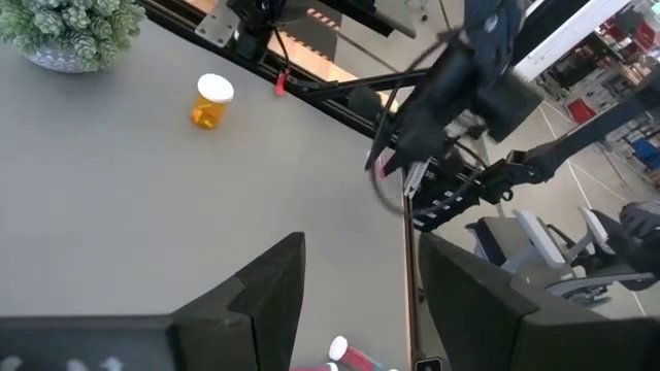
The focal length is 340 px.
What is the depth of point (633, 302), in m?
2.57
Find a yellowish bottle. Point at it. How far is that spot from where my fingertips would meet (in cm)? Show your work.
Where the fingertips would meet: pixel (363, 246), depth ≈ 11.0 cm
Yellowish bottle: pixel (213, 98), depth ≈ 42.8 cm
Forward = object depth − fingertip depth = 42.8 − 11.0 = 31.8 cm
Right of the fingertips ≈ -16.3 cm
Down from the fingertips ≈ -13.5 cm
Total distance = √(forward² + right² + down²) = √(31.8² + (-16.3)² + (-13.5)²) = 38.2 cm
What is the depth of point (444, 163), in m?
0.71
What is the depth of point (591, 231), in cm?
155.9
